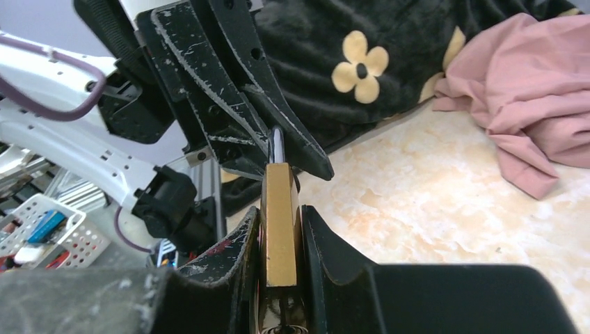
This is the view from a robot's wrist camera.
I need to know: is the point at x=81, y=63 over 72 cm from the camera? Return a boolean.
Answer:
false
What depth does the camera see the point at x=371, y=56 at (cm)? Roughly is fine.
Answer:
48 cm
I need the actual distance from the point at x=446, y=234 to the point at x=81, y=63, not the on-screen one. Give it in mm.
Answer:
452 mm
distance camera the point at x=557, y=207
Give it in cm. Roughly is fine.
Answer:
35 cm
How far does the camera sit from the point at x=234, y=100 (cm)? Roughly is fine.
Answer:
16 cm
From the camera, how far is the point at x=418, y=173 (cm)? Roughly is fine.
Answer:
46 cm
